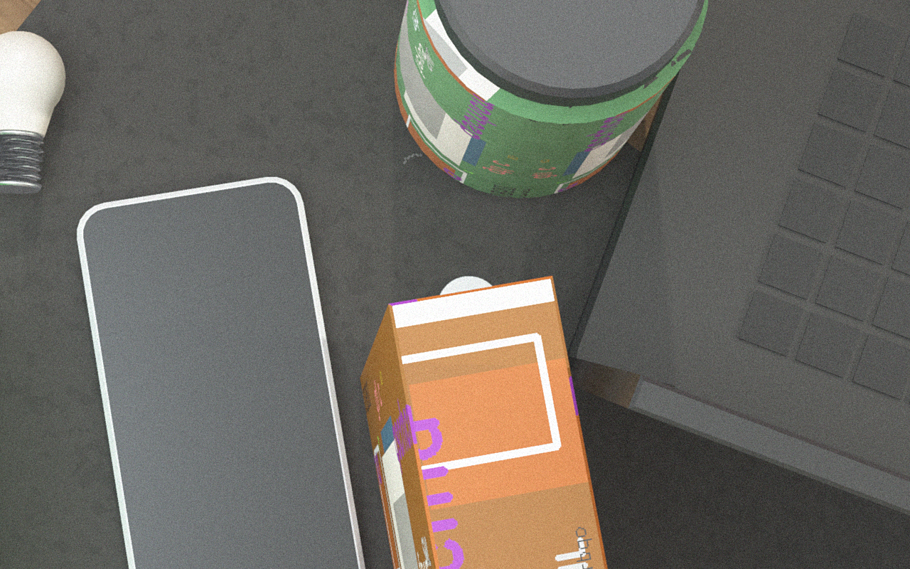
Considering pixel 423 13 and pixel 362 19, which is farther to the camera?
pixel 362 19

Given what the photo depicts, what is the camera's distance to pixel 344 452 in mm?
765

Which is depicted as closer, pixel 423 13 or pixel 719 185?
pixel 423 13

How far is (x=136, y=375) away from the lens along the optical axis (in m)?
0.763

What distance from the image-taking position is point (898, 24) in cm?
79.2

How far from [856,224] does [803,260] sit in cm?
2.1

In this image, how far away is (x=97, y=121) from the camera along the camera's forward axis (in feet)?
2.561

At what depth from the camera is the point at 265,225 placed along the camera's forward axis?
30.39 inches

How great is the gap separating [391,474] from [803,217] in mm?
167

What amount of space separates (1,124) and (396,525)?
173mm

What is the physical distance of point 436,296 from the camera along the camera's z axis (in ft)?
1.969

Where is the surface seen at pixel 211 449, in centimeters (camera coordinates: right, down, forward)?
(-7.4, 5.0, 76.1)

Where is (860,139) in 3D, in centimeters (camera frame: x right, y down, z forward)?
(12.8, -4.6, 78.6)

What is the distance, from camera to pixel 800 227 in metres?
0.780

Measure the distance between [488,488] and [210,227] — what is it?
20.6 cm

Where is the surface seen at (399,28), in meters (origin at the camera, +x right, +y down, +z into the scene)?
(-0.018, -0.081, 0.792)

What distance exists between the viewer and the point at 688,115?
30.83 inches

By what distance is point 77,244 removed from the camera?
77.5 centimetres

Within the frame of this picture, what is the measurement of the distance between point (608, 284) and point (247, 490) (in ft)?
0.420

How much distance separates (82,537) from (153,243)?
0.092 m
